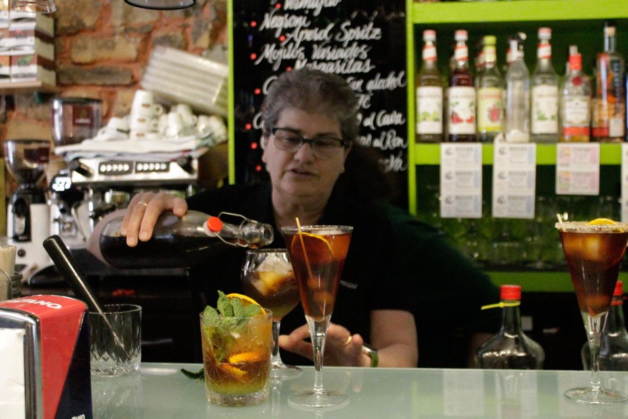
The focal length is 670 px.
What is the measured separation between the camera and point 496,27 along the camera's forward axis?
2348mm

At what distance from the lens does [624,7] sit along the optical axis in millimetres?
2172

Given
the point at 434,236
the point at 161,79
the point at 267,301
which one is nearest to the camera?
the point at 267,301

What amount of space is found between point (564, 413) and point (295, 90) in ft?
3.77

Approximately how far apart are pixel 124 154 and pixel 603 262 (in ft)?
6.15

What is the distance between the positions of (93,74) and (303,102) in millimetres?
1585

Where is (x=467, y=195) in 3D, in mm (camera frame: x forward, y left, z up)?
(2221, -505, 46)

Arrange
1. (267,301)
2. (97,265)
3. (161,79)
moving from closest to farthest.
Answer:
1. (267,301)
2. (97,265)
3. (161,79)

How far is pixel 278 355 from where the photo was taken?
1.06 meters

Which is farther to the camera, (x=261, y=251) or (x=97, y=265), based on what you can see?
(x=97, y=265)

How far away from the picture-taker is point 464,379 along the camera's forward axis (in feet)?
3.12

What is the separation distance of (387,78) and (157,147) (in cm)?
84

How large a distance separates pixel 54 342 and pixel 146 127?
6.57ft

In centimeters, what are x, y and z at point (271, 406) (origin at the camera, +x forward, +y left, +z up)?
(83, 5, -24)

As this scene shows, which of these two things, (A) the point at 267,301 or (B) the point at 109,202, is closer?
(A) the point at 267,301

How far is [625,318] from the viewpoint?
223 centimetres

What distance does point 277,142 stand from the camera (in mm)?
1750

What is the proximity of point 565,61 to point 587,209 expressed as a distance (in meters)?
0.55

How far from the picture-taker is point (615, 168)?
246 cm

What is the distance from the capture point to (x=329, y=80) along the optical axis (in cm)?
175

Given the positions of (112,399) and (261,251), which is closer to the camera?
(112,399)

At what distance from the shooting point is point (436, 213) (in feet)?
8.26

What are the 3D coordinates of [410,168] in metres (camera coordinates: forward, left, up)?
(2.28, -0.32, 0.14)
